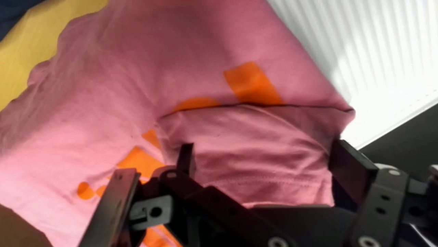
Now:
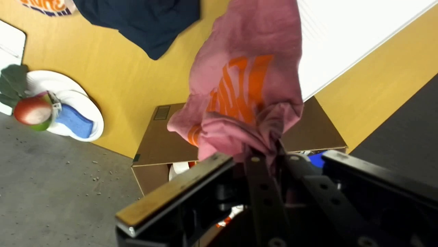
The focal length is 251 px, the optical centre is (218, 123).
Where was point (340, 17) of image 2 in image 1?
[394, 45]
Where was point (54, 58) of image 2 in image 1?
out of view
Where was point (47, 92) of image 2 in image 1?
out of view
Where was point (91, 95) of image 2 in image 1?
out of view
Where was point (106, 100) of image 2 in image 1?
out of view
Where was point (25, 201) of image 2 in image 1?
out of view
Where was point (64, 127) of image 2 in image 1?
out of view
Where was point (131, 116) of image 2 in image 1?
out of view
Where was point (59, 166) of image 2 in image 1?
out of view
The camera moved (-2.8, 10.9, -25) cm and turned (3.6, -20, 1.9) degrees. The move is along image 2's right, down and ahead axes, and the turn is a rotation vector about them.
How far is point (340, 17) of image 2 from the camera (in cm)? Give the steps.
Same point in image 1: (394, 45)
Lens distortion: small
With the camera's turn undone = (394, 45) rotated by (-3.6, 20, -1.9) degrees = (565, 24)
Parallax in x = 565 - 340 = 225 px
Pixels from centre = 565 - 218 = 347 px
Depth = (focal length * move right - pixels from centre * move ahead) / parallax = (251 * (-2.8) - 347 * (-25)) / 225 = (-702.8 - (-8675)) / 225 = 7972.2 / 225 = 35.4 cm
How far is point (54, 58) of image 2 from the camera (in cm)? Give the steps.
Same point in image 1: out of view, so can't triangulate
Depth by eye: about 69.9 cm
